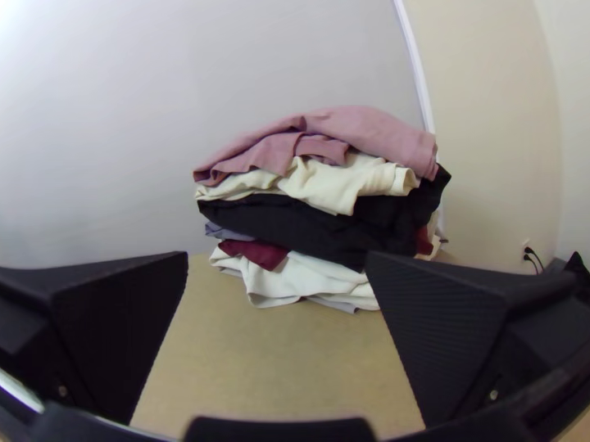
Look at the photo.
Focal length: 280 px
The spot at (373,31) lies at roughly 0.575 m from the camera.
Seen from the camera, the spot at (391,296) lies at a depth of 0.088 m.
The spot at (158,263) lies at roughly 0.080 m from the camera.
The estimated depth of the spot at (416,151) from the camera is 0.261 m.
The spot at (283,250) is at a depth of 0.352 m.
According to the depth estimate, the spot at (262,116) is 0.591 m from the camera.
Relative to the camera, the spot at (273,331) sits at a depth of 0.297 m.
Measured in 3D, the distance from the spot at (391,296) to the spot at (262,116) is 0.574 m.
